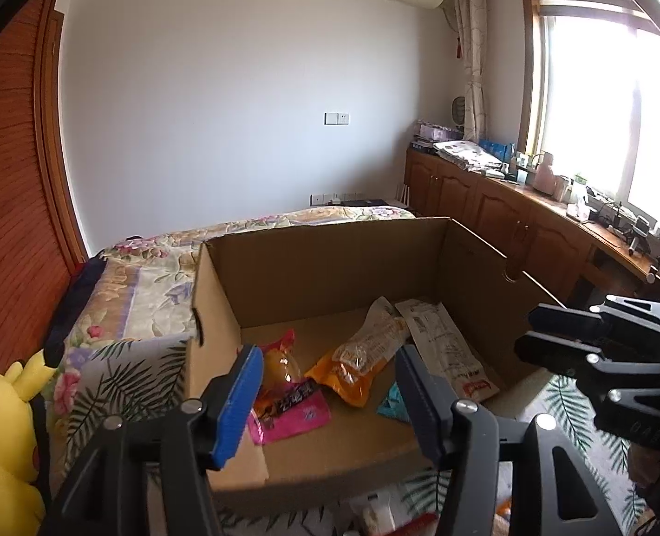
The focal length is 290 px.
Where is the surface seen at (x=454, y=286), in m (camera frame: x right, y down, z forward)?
(0.162, 0.023, 0.349)

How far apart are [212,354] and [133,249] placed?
103.5cm

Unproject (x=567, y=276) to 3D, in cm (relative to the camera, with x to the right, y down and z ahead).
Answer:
(106.9, 2.7, 95.3)

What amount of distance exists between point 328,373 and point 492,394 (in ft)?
0.59

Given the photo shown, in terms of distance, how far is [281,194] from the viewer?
1.94 meters

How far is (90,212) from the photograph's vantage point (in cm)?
146.7

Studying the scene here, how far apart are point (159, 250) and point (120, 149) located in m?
1.07

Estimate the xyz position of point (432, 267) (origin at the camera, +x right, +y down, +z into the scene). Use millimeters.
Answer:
(141, -2, 375)

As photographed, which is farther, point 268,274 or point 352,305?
point 352,305

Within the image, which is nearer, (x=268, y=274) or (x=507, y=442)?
(x=507, y=442)

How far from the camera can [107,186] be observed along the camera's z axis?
1.44 m

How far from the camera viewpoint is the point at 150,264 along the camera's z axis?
0.88 m

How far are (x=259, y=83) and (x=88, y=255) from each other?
1737 mm

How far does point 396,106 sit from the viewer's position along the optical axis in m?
1.81

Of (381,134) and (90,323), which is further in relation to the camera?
(381,134)

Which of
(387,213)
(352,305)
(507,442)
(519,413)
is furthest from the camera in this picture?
(387,213)

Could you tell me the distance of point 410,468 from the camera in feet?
0.49

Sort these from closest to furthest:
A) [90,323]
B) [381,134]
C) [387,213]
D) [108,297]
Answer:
[90,323]
[108,297]
[387,213]
[381,134]

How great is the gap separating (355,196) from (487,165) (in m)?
1.02

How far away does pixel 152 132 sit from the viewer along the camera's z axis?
140.2 cm

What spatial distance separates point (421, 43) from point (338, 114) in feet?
3.00

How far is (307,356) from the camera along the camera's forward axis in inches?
11.91

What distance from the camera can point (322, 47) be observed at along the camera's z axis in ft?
4.75
